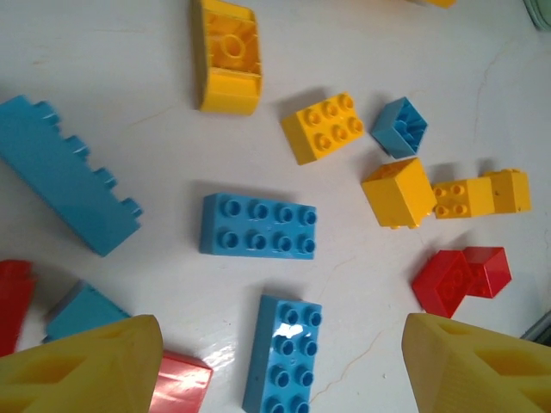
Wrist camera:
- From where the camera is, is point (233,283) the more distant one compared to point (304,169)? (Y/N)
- N
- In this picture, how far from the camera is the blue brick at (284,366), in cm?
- approximately 18.3 cm
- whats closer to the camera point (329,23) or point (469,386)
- point (469,386)
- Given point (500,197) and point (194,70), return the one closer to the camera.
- point (194,70)
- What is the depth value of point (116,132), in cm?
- approximately 16.5 cm
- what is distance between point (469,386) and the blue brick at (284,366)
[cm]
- approximately 13.4 cm
